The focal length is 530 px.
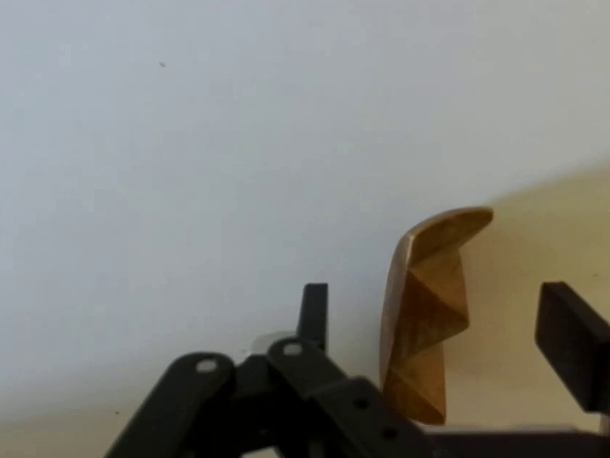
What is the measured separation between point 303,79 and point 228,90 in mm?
23

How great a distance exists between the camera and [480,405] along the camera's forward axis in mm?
205

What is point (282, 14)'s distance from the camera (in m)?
0.16

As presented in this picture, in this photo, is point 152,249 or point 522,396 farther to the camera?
point 522,396

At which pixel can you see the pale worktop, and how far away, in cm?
[127, 198], 17.6 cm

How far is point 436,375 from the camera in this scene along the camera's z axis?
18.5cm

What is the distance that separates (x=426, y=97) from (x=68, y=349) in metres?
0.15

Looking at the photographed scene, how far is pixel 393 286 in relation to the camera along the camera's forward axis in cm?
18.1

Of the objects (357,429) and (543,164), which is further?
(543,164)

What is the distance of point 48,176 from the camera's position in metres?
0.17

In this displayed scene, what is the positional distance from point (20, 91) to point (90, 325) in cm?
7.9

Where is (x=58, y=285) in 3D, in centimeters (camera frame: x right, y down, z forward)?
(-8.3, 1.9, 18.5)

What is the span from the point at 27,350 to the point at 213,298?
0.07 m

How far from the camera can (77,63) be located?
163 millimetres

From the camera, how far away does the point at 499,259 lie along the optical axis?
0.19 metres

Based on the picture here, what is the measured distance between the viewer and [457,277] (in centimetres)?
17.7

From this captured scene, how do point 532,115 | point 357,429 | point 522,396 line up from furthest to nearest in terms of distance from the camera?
point 522,396
point 532,115
point 357,429

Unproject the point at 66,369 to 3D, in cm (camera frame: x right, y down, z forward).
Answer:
(-8.5, 5.1, 19.6)
